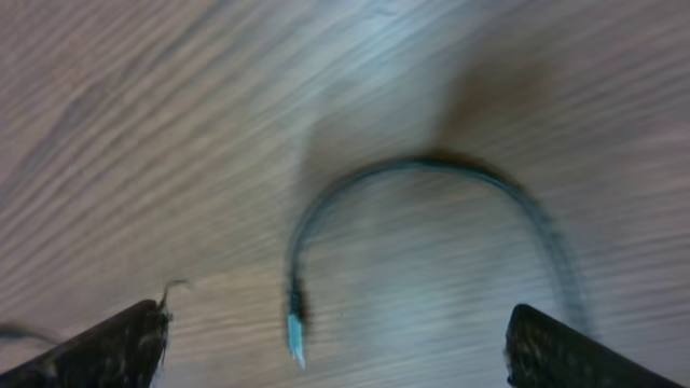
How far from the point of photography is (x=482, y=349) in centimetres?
17.7

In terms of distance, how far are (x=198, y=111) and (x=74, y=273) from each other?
0.514ft

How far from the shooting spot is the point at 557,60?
0.416ft

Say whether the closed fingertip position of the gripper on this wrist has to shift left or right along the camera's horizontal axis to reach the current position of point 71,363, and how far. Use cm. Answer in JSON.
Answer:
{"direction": "left", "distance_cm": 4.8}

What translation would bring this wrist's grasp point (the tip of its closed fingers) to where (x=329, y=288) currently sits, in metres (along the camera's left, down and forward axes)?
(0.006, 0.016, 0.092)

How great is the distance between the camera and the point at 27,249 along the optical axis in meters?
0.234

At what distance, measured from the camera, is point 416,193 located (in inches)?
6.18

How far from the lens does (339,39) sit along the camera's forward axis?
0.467ft

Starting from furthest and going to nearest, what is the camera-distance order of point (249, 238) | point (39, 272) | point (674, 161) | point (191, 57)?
point (39, 272)
point (249, 238)
point (191, 57)
point (674, 161)

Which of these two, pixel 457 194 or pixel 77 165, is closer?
pixel 457 194

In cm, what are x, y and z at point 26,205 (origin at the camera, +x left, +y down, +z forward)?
(20.0, 0.8, 21.9)

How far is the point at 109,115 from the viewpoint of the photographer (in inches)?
7.14

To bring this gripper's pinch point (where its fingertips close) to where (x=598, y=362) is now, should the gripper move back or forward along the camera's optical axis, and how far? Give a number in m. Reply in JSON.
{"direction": "back", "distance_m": 0.031}

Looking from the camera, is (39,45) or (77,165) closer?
(39,45)

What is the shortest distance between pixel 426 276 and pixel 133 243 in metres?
0.171

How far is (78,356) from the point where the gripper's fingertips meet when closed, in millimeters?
58

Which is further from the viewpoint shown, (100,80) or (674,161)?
(100,80)

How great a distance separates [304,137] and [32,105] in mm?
158

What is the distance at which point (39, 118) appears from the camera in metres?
0.193

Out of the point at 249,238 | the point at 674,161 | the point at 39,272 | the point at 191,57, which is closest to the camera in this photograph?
the point at 674,161

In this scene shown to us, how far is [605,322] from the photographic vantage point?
15.7 cm

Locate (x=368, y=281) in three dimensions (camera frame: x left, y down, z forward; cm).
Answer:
(-1.3, 4.6, 17.9)

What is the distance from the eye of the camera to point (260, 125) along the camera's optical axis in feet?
0.536

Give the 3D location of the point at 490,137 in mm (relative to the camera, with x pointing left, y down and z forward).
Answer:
(-60, -22, 142)

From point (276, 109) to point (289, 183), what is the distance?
0.036 m

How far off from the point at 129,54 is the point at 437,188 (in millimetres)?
158

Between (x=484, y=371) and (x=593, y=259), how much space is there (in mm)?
80
